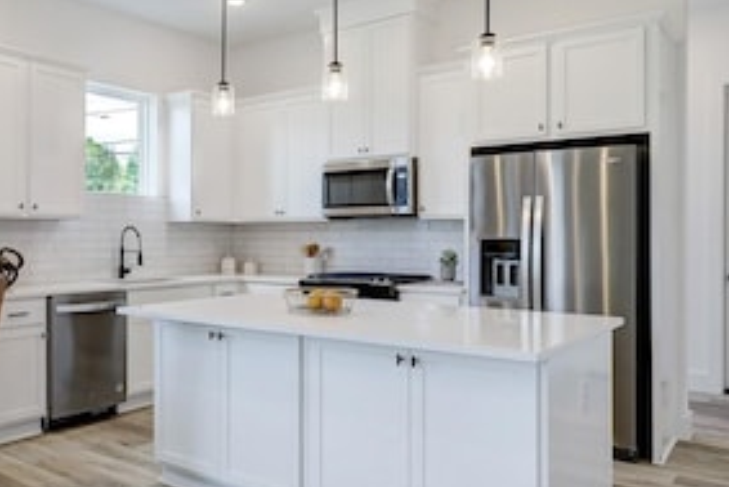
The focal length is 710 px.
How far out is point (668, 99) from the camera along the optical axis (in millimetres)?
4643

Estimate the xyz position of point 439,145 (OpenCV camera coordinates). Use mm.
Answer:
(450, -673, 5105)

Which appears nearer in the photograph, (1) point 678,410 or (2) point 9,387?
(2) point 9,387

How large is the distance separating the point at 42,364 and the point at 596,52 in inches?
150

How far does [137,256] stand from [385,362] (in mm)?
3332

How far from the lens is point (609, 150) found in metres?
4.34

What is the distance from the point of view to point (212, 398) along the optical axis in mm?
3193

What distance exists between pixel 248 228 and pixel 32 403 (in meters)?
2.79

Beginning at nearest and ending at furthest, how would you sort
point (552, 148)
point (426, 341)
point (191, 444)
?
point (426, 341) → point (191, 444) → point (552, 148)

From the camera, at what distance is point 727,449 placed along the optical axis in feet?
15.4

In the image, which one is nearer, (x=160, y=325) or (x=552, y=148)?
(x=160, y=325)

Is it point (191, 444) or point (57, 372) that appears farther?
point (57, 372)

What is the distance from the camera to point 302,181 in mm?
5690

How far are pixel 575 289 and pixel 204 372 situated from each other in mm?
2247

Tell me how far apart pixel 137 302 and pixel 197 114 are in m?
1.73

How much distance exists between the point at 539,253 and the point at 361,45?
1.99m

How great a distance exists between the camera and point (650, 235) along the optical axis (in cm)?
434

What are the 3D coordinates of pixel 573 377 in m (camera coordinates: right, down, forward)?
(0.69, 0.47, 2.75)

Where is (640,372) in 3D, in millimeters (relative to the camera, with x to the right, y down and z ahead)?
(1419, 697, 4330)

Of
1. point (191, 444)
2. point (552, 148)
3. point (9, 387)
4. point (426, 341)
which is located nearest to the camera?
point (426, 341)

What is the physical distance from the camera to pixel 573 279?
14.5ft

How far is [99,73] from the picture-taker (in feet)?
16.8

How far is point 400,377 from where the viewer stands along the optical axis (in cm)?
271
